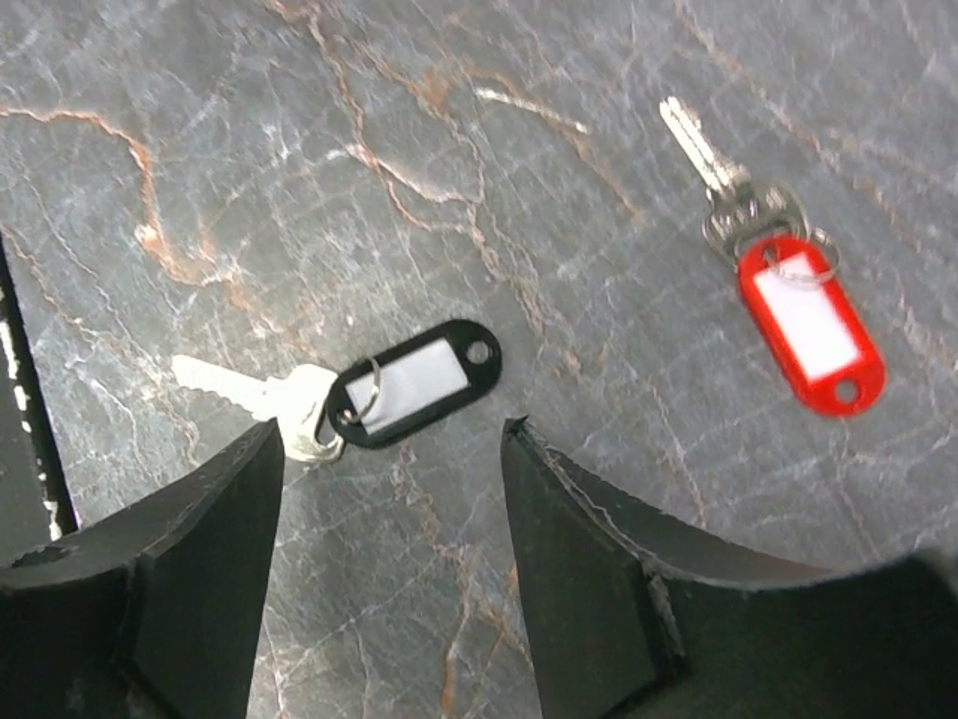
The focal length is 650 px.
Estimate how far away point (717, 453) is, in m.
0.16
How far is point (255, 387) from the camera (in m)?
0.18
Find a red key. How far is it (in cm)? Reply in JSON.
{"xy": [827, 352], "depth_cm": 16.0}
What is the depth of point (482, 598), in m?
0.16
